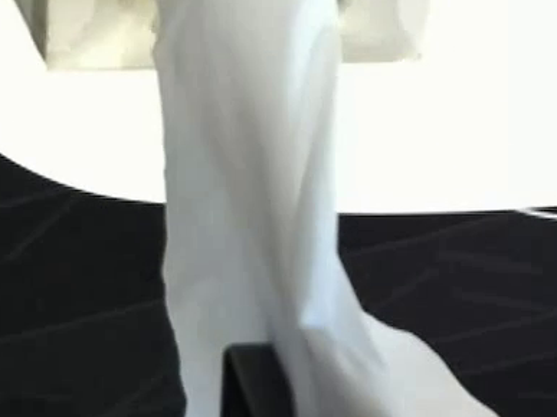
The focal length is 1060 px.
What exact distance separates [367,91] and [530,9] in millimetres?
84

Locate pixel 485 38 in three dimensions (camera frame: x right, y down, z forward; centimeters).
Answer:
(9.9, -8.3, 56.1)

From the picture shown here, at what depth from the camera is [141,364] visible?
178.9cm

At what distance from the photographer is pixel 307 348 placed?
0.475ft

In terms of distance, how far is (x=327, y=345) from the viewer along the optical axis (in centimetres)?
14.4

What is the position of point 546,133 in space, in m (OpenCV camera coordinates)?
(0.139, -0.039, 0.607)

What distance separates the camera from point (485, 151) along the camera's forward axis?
1.987ft

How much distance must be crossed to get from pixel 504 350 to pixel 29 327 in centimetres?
84.0

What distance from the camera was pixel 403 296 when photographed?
1815 mm

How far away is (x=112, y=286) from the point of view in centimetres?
166.3

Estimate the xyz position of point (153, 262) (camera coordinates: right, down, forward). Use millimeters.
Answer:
(-197, 84, 1652)

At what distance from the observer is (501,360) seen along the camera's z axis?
6.452ft

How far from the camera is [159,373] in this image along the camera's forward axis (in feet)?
5.930

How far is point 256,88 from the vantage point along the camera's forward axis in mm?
158
